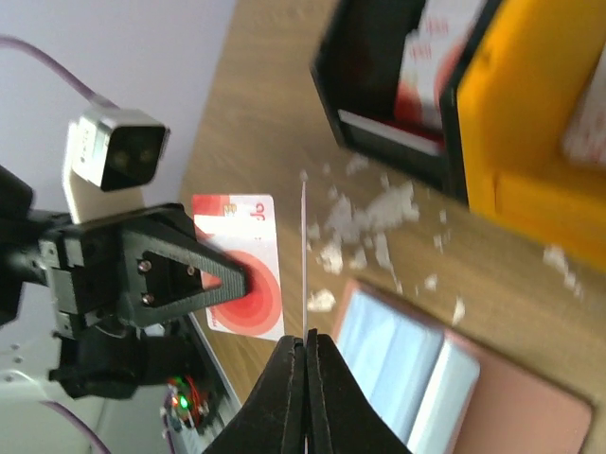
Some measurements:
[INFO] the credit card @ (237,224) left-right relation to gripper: left
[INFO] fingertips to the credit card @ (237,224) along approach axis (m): 0.113
